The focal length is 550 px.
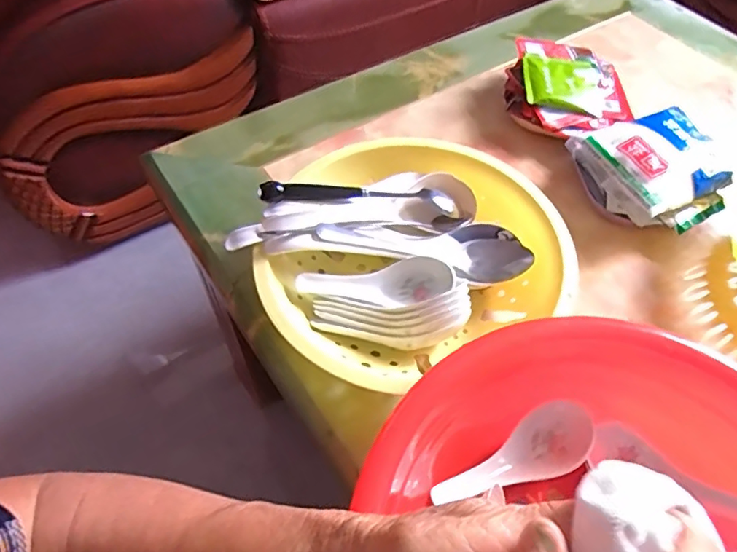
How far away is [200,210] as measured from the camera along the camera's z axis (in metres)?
0.561

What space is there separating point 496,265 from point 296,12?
2.408 feet

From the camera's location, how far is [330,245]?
44.7cm

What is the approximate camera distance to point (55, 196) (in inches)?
37.49

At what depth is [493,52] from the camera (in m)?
0.728

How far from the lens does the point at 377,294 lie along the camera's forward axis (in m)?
0.467

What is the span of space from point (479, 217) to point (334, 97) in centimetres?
26.0

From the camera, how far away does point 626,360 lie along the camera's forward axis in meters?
0.381

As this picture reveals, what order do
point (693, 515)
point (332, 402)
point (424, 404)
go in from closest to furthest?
point (693, 515) < point (424, 404) < point (332, 402)

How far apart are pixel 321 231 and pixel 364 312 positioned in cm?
7.4

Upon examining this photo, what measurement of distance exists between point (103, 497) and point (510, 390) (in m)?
0.257

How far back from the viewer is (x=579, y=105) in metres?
0.601

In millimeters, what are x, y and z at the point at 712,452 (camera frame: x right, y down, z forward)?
(232, 119, 367)

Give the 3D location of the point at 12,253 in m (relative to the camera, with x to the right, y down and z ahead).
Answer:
(-1.050, -0.070, 1.682)

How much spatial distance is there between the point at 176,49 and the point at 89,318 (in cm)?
53.3

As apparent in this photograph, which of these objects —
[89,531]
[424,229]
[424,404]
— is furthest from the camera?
[424,229]

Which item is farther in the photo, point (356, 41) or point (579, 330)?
point (356, 41)

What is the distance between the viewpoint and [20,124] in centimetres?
85.9

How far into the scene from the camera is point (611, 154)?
1.741ft

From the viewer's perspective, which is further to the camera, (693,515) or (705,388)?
(705,388)

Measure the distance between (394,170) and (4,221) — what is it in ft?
5.148

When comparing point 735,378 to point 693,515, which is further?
point 735,378

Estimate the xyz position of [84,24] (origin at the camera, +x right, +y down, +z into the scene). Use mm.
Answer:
(-423, -377, 833)
